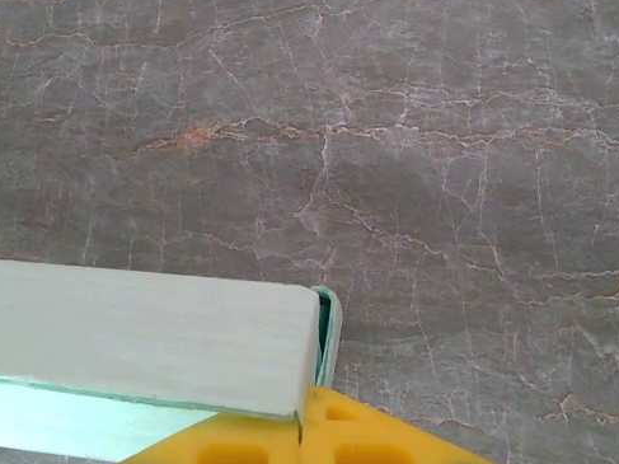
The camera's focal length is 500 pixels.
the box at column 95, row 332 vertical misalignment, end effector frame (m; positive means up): 0.016
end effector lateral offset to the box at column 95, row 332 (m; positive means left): 0.038
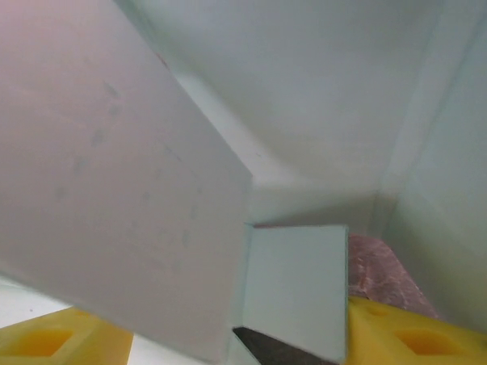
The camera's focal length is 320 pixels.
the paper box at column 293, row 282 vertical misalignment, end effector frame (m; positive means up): 0.001
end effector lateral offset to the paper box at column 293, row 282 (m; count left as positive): -0.020
